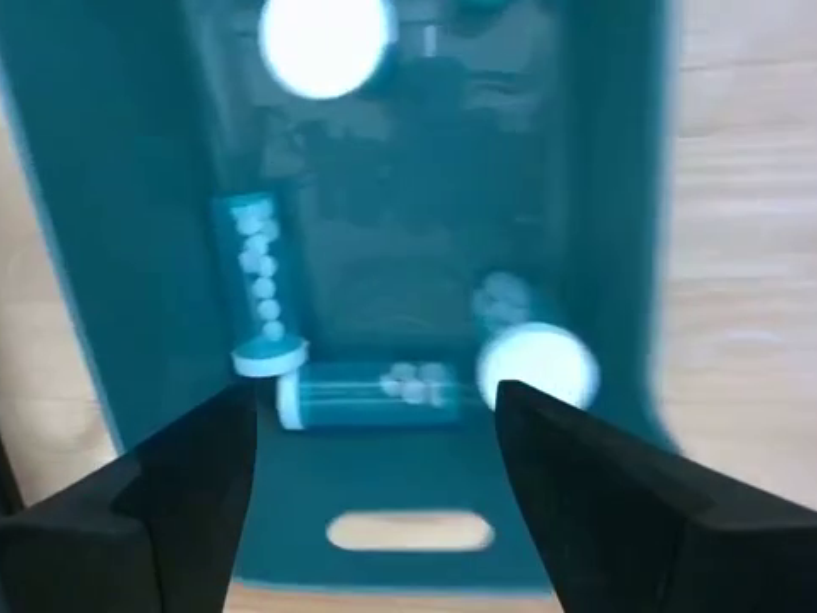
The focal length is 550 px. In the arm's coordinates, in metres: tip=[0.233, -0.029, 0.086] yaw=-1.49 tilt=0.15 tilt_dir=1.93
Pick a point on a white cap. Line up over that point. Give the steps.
White cap: pixel (535, 355)
Spot straight below the gripper: (396, 265)
Gap right in the image ≈ 0.036 m
Gap up in the image ≈ -0.003 m
Image right, in the arm's axes = (cos(yaw), sin(yaw)) = (cos(-1.49), sin(-1.49)) = (0.081, -0.997)
Image up, in the arm's axes = (-sin(yaw), cos(yaw)) = (0.997, 0.081)
Move = gap right · image right + gap up · image up = 0.036 · (0.081, -0.997) + (-0.003) · (0.997, 0.081) = (0.000, -0.036) m
New position = tip + move = (0.233, -0.029) + (0.000, -0.036) = (0.233, -0.065) m
Length of the move = √(0.000² + (-0.036)²) = 0.036 m
Lined up already (within 0.02 m)? 0.036 ≥ 0.02, so no
